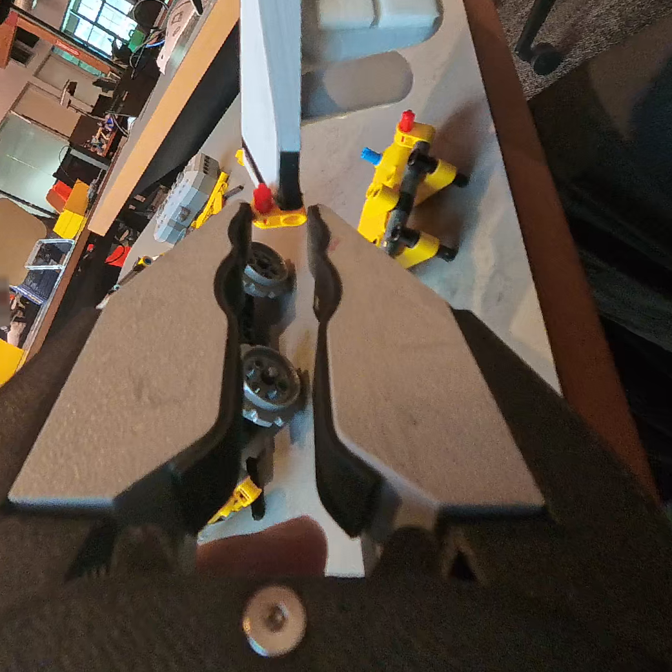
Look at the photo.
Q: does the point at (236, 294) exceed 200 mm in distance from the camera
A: no
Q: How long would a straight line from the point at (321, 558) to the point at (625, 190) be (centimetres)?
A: 25.2 cm
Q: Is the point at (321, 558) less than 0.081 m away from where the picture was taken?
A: no
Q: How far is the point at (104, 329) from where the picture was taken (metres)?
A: 0.087 m
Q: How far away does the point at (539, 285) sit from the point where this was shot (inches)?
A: 6.3 in
